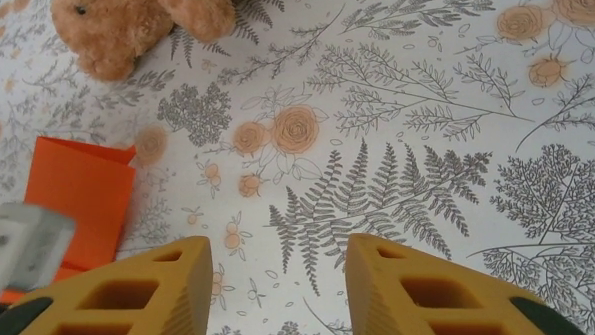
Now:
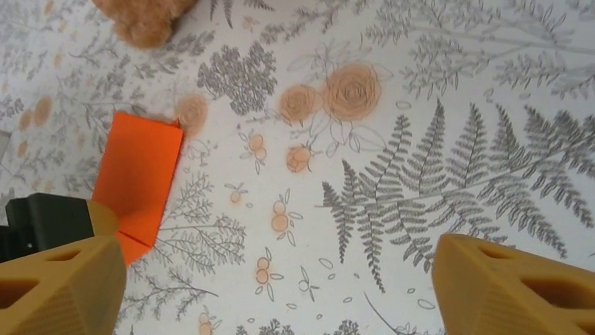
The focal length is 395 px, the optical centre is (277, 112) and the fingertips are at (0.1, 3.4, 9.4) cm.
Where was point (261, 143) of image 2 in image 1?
[216, 171]
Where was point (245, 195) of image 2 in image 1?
[201, 217]
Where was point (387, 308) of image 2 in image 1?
[321, 309]
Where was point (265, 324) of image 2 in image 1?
[217, 331]
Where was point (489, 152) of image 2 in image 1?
[399, 181]
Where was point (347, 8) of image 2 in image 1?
[292, 59]
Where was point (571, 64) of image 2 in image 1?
[456, 115]
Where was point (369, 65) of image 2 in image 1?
[309, 108]
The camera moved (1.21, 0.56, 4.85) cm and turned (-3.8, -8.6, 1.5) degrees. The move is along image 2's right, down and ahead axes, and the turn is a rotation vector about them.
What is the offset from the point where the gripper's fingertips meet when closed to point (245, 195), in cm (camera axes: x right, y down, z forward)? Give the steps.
Match in image 1: (201, 217)
Lens distortion: small
Corrected for the turn = (201, 217) rotated by (3.8, 8.6, -1.5) degrees = (264, 189)
Disparity in x = 264 − 245 = 19 px
Pixels from centre = 264 − 277 = -13 px
Depth = (focal length × move right − pixels from centre × move ahead) / disparity = (395 × 1.21 − (-13) × 4.85) / 19 = (477.95 − (-63.05)) / 19 = 541 / 19 = 28.5 cm
Right of the camera = (x − centre x) × depth / focal length = (245 − 277) × 28.5 / 395 = -2.3 cm
Down from the camera = (y − centre y) × depth / focal length = (195 − 112) × 28.5 / 395 = 6.0 cm
From the fingertips = (right, down, depth) − fingertips = (-2.3, 6.0, 28.5) − (0.1, 3.4, 9.4) = (-2.4, 2.6, 19.1) cm
Between the fingers? no
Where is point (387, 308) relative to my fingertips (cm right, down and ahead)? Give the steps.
Match in image 1: (321, 309)
Lens distortion: small
Corrected for the turn = (321, 309) rotated by (3.8, 8.6, -1.5) degrees = (385, 280)
Disparity in y = 280 − 308 = -28 px
Pixels from centre = 280 − 112 = 168 px
Depth = (focal length × move down − pixels from centre × move ahead) / disparity = (395 × 0.56 − 168 × 4.85) / (-28) = (221.2 − 814.8) / (-28) = -593.6 / (-28) = 21.2 cm
Right of the camera = (x − centre x) × depth / focal length = (387 − 277) × 21.2 / 395 = 5.9 cm
Down from the camera = (y − centre y) × depth / focal length = (308 − 112) × 21.2 / 395 = 10.5 cm
From the fingertips = (right, down, depth) − fingertips = (5.9, 10.5, 21.2) − (0.1, 3.4, 9.4) = (5.8, 7.1, 11.8) cm
Between the fingers? no
